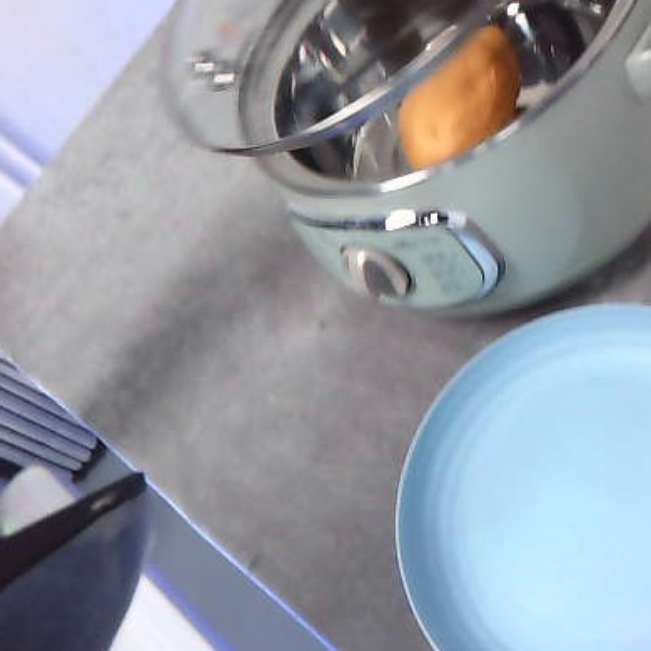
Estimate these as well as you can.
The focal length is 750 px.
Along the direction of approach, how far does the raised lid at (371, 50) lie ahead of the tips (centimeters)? Looking down the gripper's axis, the fingertips are behind the raised lid at (371, 50) by 36 centimeters.
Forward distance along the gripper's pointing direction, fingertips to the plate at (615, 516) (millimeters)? Looking down the gripper's axis, the fingertips are behind the plate at (615, 516) by 191 millimeters.
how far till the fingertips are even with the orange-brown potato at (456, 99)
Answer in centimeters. Ignoring sideways offset, the orange-brown potato at (456, 99) is ahead of the fingertips along the gripper's pointing direction by 31 centimeters.
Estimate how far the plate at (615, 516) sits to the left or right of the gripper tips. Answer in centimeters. The lateral move that lines the hand up with the plate at (615, 516) is 9 centimeters right.
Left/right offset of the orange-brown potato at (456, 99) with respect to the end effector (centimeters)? The TCP must translate sideways to align with the orange-brown potato at (456, 99), by 2 centimeters right.
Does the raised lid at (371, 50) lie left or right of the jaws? Aligning the TCP with the raised lid at (371, 50) requires a shift to the left.
